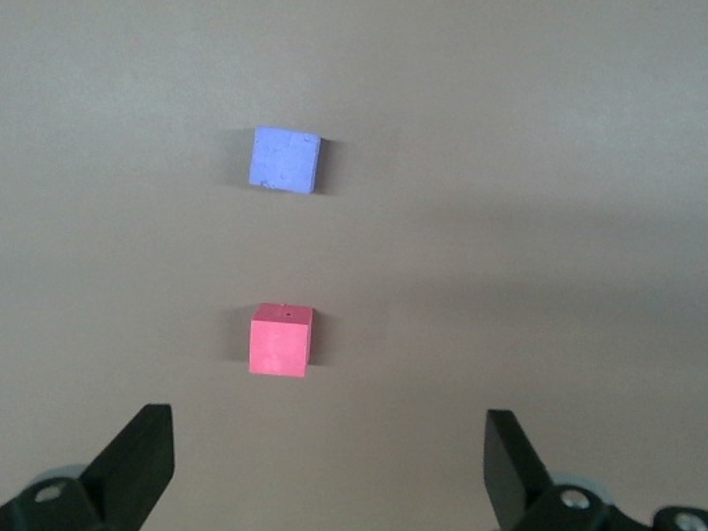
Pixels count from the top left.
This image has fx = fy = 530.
**Question:** Right or left: which way to slide the gripper toward the block at (x=284, y=161)? Tell me briefly.
**Answer:** From what I can see, left.

